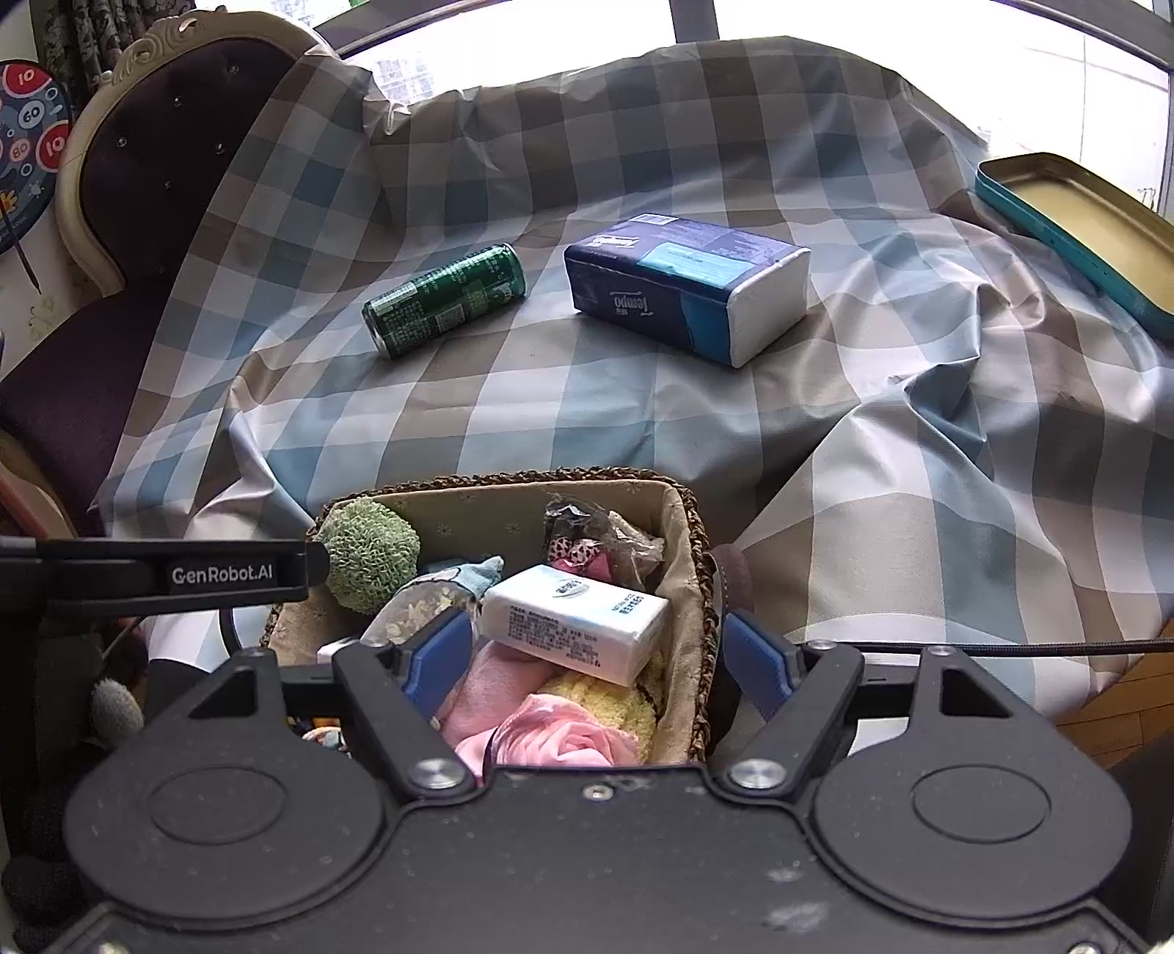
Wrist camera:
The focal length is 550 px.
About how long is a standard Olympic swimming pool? About 50 metres.
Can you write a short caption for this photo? A black gripper hovers over a basket of soft items, with a checked cloth spread out behind it.
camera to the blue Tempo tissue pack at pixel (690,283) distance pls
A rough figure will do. 32 centimeters
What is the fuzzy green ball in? The fuzzy green ball is in the lined basket with a woven rim.
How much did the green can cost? The photo can't tell us its price.
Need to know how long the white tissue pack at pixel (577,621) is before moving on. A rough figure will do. 8 centimeters
